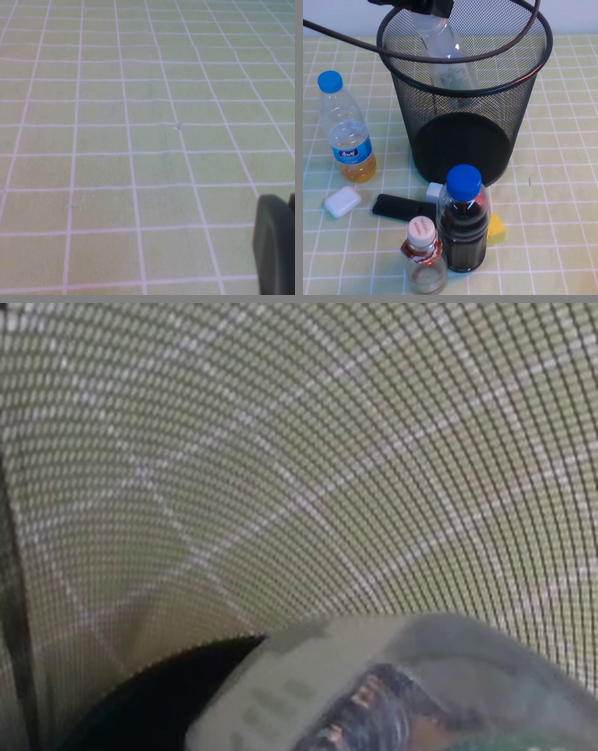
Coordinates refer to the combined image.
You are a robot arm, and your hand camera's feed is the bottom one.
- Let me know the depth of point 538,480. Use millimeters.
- 505 mm
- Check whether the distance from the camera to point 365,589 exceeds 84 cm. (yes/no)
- no
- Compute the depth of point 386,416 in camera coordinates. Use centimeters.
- 50.6 cm
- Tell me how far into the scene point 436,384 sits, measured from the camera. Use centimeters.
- 51.6 cm
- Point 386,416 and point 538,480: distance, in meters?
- 0.065 m
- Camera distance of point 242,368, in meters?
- 0.505 m
